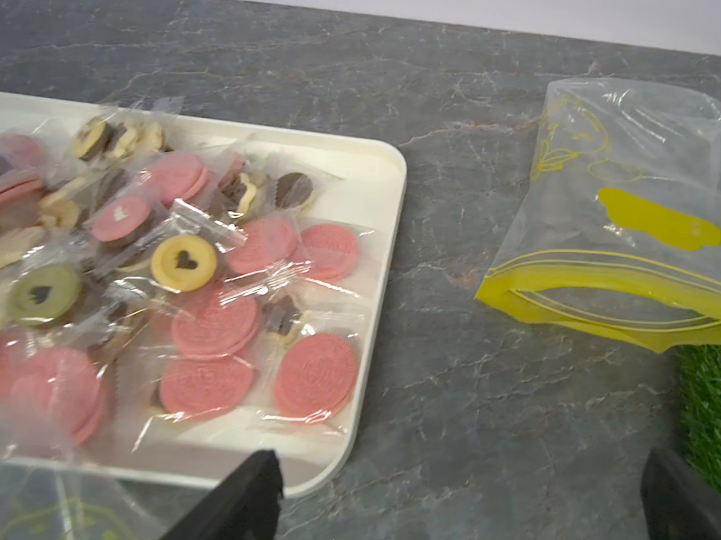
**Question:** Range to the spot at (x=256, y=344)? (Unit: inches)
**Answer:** 10.5 inches

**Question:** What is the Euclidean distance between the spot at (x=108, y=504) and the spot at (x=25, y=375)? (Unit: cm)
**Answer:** 7.3 centimetres

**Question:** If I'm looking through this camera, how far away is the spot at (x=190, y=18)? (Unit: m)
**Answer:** 0.478 metres

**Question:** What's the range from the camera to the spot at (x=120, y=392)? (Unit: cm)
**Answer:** 25.9 centimetres

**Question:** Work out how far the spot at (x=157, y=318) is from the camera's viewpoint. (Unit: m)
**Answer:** 0.267 metres

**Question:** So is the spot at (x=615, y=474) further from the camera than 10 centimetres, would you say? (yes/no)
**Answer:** yes

